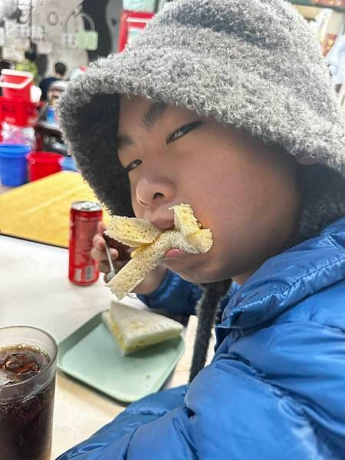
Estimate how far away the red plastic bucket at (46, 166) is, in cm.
194.5
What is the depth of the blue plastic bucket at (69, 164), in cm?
202.1
